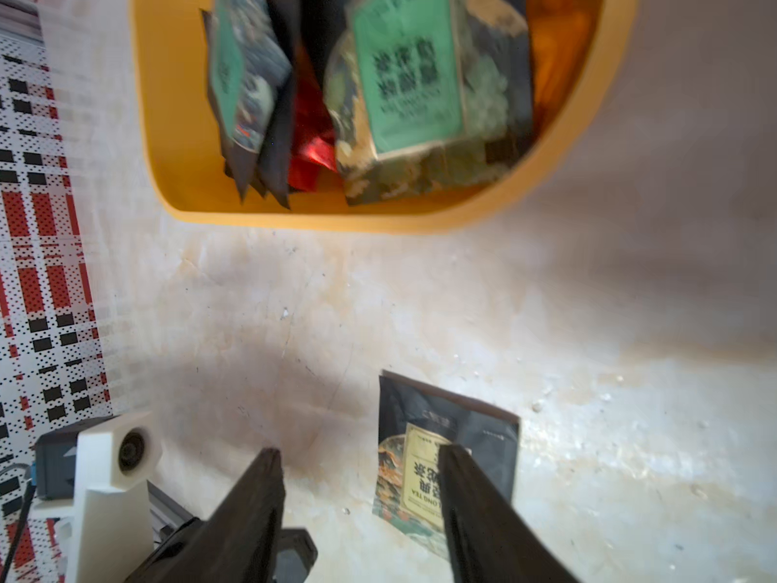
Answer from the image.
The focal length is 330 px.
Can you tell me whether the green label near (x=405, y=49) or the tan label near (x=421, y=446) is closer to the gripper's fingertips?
The tan label
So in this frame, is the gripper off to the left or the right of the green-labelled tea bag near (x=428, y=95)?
Left
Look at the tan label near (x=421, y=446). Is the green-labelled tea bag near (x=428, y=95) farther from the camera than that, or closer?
Closer
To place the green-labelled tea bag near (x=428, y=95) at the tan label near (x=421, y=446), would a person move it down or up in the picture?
Down
